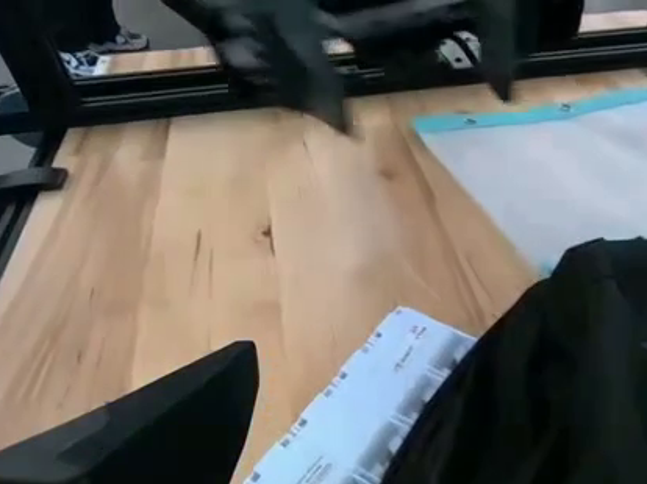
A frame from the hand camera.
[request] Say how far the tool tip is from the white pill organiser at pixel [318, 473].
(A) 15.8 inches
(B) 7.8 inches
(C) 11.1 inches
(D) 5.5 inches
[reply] (D)
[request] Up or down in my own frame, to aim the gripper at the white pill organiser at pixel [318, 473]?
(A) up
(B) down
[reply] (B)
